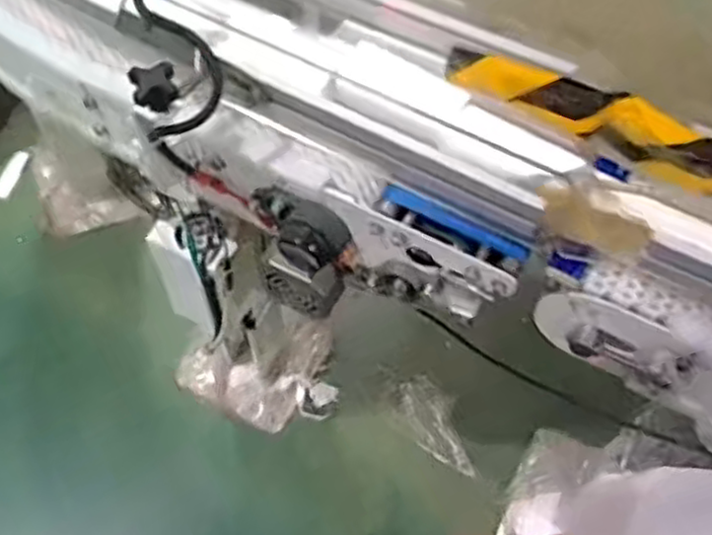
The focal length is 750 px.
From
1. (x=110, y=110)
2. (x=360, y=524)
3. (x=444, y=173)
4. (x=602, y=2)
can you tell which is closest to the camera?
(x=444, y=173)

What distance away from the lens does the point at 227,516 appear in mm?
1434

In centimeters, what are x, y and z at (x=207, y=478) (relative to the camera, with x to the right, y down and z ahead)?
(-28.8, 40.9, 145.7)

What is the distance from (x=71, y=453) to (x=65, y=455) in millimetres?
12

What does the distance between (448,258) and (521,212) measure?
91 mm

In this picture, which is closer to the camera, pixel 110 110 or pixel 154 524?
pixel 110 110

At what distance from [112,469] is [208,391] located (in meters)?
0.236

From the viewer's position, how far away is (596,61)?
272.0cm

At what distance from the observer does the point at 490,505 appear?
1.440m

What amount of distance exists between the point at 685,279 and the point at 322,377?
95.4 cm

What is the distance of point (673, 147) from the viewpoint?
0.710m

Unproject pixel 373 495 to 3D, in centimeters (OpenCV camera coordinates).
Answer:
(3.3, 43.8, 144.9)

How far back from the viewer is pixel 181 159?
77.4 cm

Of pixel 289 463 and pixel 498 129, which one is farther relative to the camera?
pixel 289 463

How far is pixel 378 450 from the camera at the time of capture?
4.877 ft

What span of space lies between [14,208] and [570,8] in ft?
6.557

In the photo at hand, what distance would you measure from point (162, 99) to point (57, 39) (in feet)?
0.823

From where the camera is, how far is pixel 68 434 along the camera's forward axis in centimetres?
148.9

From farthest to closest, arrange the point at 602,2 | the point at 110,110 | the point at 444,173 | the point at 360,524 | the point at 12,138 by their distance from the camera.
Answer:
the point at 602,2
the point at 12,138
the point at 360,524
the point at 110,110
the point at 444,173

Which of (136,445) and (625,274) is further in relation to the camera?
(136,445)

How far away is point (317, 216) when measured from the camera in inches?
30.95

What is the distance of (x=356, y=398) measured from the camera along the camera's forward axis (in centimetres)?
152.2

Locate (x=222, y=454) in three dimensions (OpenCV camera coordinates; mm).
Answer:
(-261, 365, 1467)
